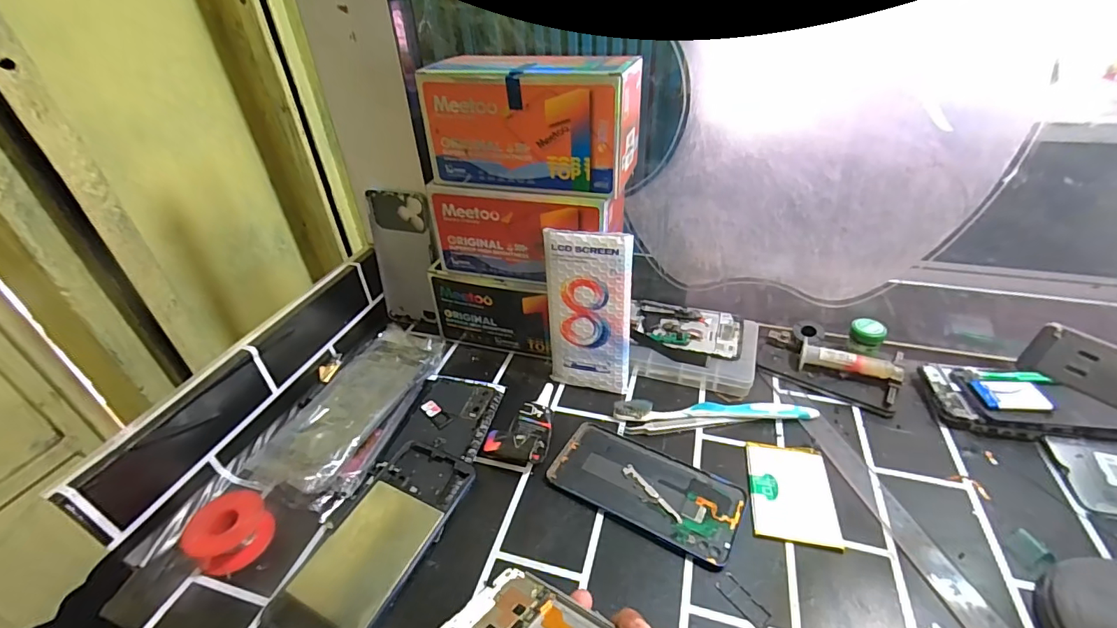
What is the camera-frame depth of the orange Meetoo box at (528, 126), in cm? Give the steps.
Opposite edges: (424, 126), (639, 126)
Physical size across the view ≈ 19.2 cm
Size in pixels = 639 - 424 = 215 px
Focal length ≈ 480 px
Distance = focal length × physical size / size in pixels = 480 × 19.2 / 215 = 42.9 cm
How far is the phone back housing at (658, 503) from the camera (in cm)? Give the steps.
Opposite edges: (563, 447), (736, 534)
Physical size across the view ≈ 16.1 cm
Size in pixels = √((736 - 563)² + (534 - 447)²) = 194 px
Distance = focal length × physical size / size in pixels = 480 × 16.1 / 194 = 39.8 cm
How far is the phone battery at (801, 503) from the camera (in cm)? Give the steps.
Opposite edges: (795, 448), (795, 542)
Physical size across the view ≈ 7.7 cm
Size in pixels = 542 - 448 = 94 px
Distance = focal length × physical size / size in pixels = 480 × 7.7 / 94 = 39.3 cm
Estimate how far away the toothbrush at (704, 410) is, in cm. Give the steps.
Opposite edges: (614, 410), (817, 410)
Physical size across the view ≈ 19.3 cm
Size in pixels = 817 - 614 = 203 px
Distance = focal length × physical size / size in pixels = 480 × 19.3 / 203 = 45.6 cm
